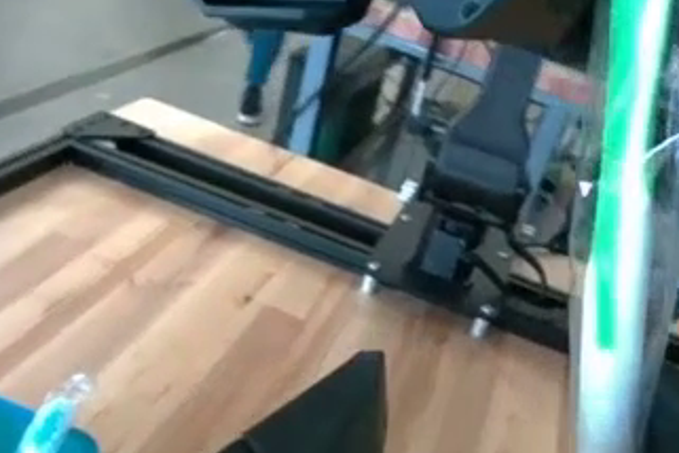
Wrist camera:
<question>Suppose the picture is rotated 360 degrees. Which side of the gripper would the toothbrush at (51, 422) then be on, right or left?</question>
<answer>Left</answer>
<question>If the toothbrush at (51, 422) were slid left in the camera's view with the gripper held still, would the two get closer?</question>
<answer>No</answer>
